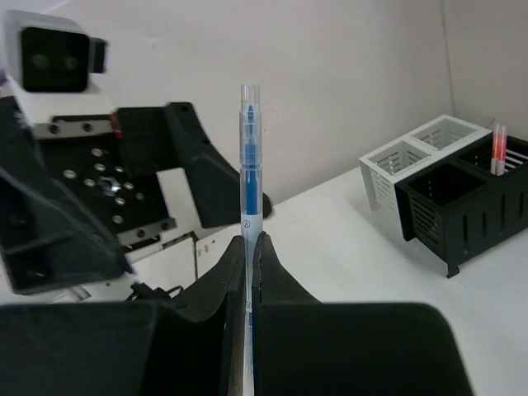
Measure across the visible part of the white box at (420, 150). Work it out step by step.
Real size ≈ 21.5 cm
Edges: (370, 205), (451, 117)
Size in the image = √((451 - 370)² + (205 - 117)²) = 120 px
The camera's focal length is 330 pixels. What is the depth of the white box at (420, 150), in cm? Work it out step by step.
Distance from the camera = focal length × real size / size in the image = 330 × 21.5 / 120 = 59.1 cm
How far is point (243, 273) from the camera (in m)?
0.097
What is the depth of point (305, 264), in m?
0.623
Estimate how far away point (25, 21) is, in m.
0.193
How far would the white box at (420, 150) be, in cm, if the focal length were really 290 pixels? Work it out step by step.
Distance from the camera = focal length × real size / size in the image = 290 × 21.5 / 120 = 52.0 cm
